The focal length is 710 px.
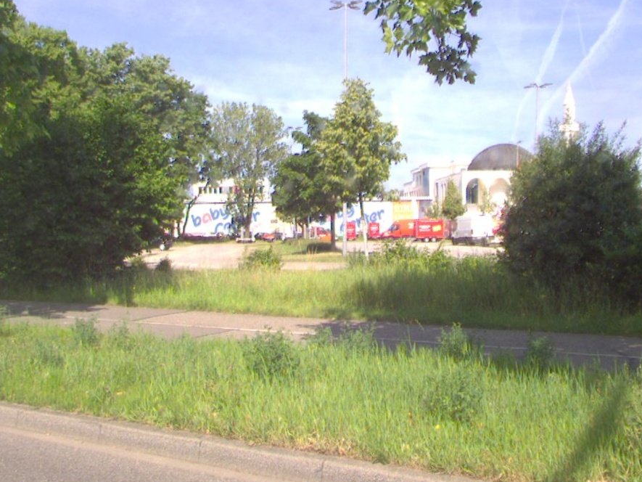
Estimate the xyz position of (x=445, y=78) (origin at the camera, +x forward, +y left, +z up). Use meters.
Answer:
(7.04, -1.21, 1.53)

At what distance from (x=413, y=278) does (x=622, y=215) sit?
4.16 m

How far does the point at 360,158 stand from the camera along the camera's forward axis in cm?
2286

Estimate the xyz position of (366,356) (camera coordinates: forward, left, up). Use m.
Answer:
(6.82, -0.43, -1.06)

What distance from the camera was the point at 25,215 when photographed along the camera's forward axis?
60.2 feet

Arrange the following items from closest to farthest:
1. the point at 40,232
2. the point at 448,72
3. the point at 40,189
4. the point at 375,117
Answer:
the point at 448,72, the point at 40,189, the point at 40,232, the point at 375,117

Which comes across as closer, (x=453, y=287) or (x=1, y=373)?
(x=1, y=373)

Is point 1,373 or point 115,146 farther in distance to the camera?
point 115,146

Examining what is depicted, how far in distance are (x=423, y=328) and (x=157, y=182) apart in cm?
1043

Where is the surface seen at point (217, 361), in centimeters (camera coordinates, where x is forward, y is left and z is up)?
(790, 116, -129)

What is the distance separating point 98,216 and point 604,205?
13221 millimetres

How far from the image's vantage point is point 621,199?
41.8 feet

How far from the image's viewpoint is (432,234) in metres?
79.3

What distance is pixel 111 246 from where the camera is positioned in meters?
18.9

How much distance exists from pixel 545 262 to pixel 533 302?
3.51 ft

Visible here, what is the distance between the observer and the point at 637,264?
1244 centimetres

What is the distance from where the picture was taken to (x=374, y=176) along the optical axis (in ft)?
76.7

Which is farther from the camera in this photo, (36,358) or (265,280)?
(265,280)

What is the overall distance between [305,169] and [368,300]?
25228 millimetres

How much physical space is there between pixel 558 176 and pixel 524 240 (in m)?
1.27

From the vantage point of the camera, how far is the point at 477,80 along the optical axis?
7.04 metres

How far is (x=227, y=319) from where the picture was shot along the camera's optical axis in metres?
13.6

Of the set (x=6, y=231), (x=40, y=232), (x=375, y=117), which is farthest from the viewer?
(x=375, y=117)
